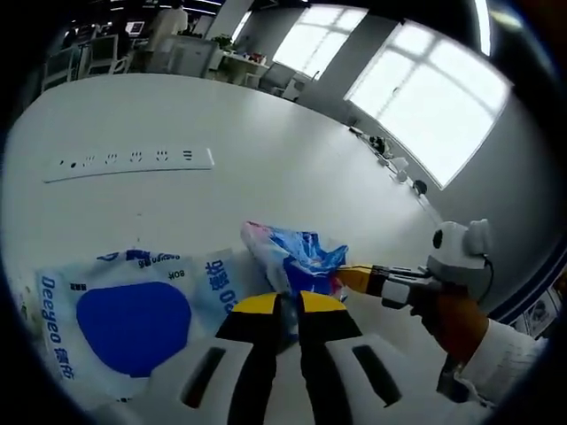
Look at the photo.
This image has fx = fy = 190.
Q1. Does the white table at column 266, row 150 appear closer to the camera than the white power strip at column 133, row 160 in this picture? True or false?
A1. False.

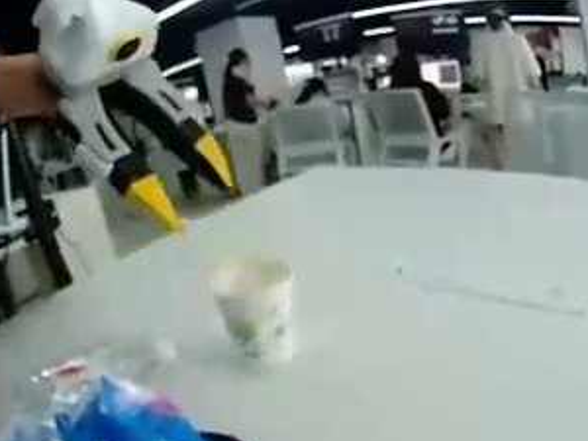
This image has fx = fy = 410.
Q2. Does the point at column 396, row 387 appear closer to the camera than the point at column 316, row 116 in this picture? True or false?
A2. True.

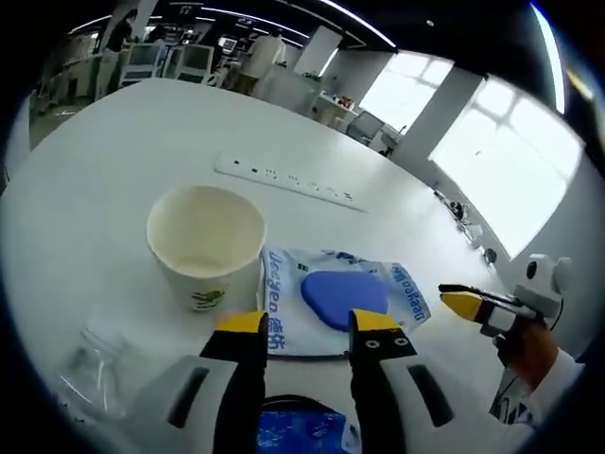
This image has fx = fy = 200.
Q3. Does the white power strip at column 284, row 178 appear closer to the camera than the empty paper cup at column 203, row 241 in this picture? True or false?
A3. False.

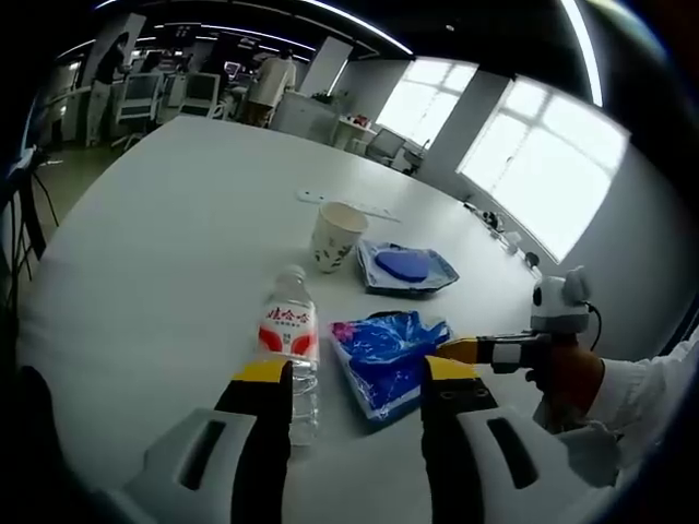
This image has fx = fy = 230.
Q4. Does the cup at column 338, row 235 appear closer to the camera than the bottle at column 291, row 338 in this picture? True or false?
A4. False.

